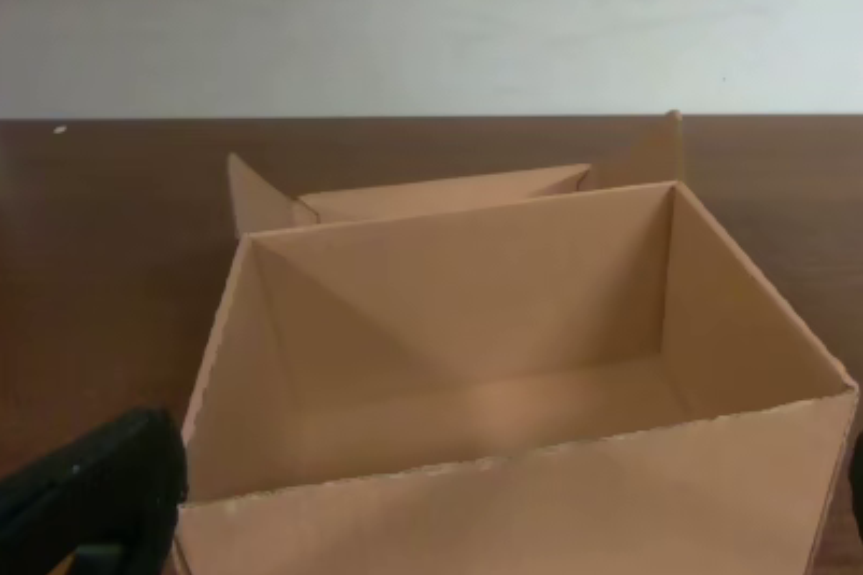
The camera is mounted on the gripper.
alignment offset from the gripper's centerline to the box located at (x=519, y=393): 0.5 cm left; 16.5 cm down.
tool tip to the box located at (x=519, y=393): 25.3 cm.
